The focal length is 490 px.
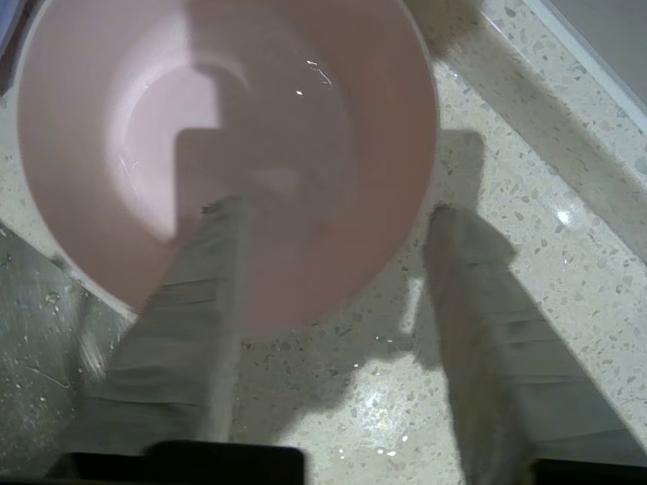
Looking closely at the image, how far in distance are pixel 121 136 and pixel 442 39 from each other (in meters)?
0.129

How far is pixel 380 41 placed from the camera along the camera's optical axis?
0.163 m

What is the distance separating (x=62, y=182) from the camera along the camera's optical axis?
16.1cm

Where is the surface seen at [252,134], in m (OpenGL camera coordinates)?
(-0.028, 0.042, -0.186)

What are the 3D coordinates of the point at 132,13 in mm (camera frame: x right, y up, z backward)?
(-66, 79, -161)

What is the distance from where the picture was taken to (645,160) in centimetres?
17.5

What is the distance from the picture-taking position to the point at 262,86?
184mm

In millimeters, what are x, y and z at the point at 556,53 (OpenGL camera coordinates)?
(78, 63, -166)

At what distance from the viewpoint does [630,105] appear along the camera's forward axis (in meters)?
0.172

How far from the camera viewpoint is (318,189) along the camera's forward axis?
0.622 feet

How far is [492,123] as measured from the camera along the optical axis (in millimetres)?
205

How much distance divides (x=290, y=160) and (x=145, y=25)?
7.1 centimetres

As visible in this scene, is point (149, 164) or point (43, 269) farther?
point (43, 269)

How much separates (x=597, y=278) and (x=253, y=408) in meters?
0.162

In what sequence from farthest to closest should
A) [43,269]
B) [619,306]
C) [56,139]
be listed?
[43,269] > [619,306] > [56,139]

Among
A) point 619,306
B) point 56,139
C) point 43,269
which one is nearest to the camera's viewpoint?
point 56,139

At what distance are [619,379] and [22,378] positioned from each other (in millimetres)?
446

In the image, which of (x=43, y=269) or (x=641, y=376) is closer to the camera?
(x=641, y=376)

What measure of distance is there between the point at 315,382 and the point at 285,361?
16mm

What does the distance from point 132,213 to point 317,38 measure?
0.316 ft

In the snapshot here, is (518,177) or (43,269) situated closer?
(518,177)

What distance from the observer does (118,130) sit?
0.592 ft

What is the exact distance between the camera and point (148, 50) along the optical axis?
17.4cm
